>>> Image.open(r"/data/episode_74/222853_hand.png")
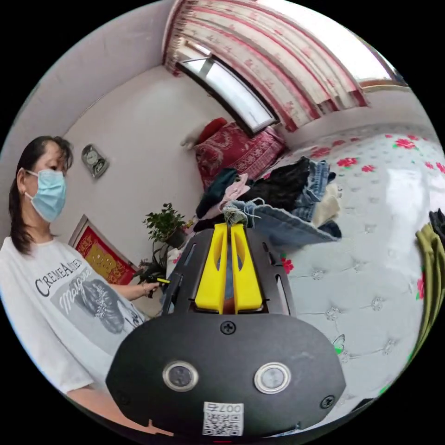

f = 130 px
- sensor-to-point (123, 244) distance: 1.289 m
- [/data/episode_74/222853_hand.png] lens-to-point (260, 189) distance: 0.488 m
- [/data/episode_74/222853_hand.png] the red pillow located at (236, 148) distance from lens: 1.111 m
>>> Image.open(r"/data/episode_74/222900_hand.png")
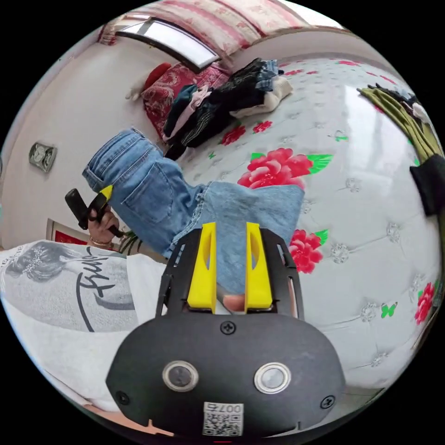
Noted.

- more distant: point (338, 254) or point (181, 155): point (181, 155)
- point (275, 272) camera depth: 0.071 m
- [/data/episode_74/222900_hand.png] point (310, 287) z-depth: 0.167 m
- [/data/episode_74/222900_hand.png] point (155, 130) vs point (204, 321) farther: point (155, 130)
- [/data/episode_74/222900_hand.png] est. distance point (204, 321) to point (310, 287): 0.198 m
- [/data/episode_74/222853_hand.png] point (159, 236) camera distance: 1.127 m
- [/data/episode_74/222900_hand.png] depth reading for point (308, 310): 0.153 m
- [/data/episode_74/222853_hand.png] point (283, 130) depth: 1.064 m
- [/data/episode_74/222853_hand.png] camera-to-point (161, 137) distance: 1.201 m
